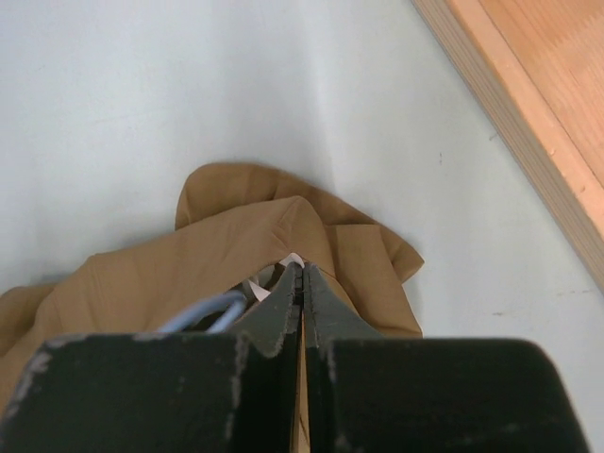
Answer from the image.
Operator: From the camera's point of view, which is nearer: the point at <158, 317> or the point at <71, 181>?
Robot: The point at <158, 317>
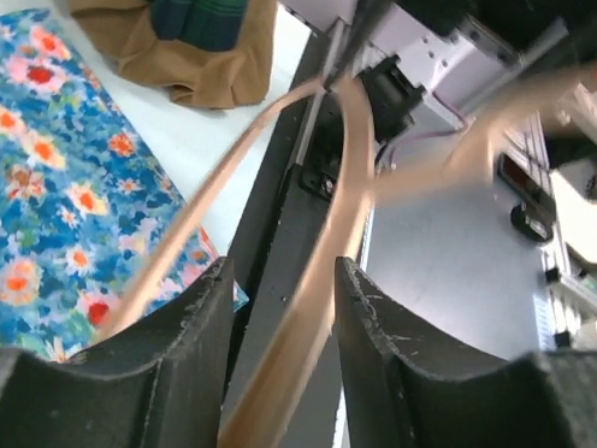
Operator: From the camera's point of view, which is nearer: the point at <231, 35> or the point at <295, 118>?
Robot: The point at <231, 35>
